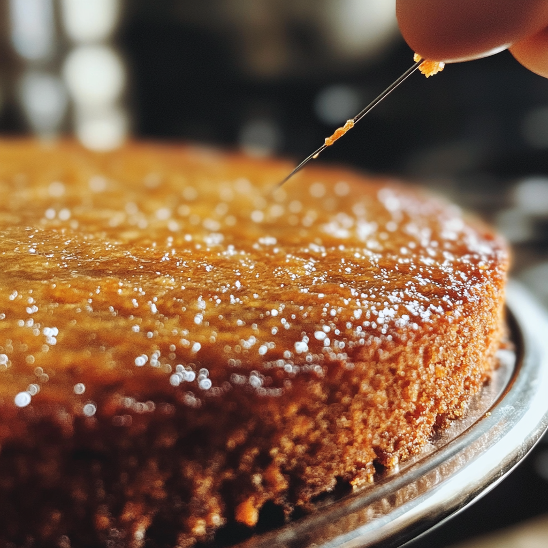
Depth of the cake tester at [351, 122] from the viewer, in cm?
21.0 centimeters, roughly.
